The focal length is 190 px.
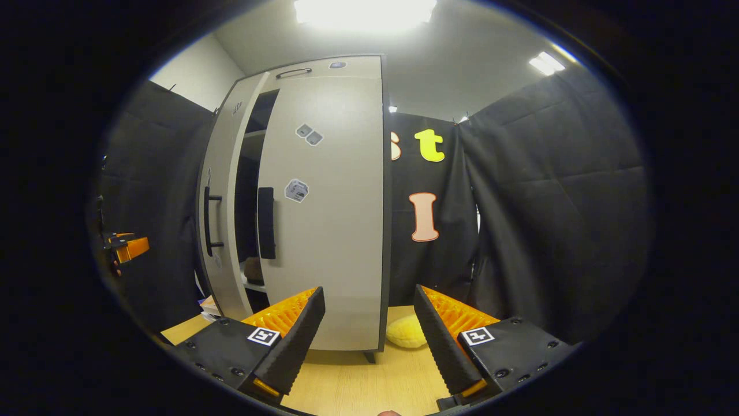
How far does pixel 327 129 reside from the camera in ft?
1.044

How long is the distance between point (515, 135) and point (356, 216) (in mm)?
904

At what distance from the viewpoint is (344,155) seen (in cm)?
32.4

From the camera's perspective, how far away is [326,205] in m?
0.321

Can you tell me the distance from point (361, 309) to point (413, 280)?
2.379 ft

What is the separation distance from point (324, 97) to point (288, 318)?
0.430 m

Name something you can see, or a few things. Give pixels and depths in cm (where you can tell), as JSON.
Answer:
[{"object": "tall pale-grey shoe cabinet", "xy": [323, 208], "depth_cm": 32.0}, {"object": "black vertical bar handle", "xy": [266, 222]}, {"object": "light wooden tabletop", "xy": [358, 381]}]

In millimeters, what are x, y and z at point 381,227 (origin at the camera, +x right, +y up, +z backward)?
(21, -33, -345)

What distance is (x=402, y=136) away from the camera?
109.2 centimetres

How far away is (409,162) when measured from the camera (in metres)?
1.069

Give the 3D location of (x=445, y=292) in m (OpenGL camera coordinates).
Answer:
(0.456, -0.556, -0.959)

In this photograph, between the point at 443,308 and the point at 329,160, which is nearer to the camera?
the point at 443,308

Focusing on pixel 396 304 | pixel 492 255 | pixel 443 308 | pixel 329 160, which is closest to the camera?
pixel 443 308

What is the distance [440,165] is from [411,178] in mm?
230

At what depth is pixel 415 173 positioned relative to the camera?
106.0 cm

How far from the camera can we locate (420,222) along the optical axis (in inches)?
40.15

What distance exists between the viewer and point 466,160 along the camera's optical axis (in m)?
1.049

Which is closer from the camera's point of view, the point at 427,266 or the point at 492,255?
the point at 492,255
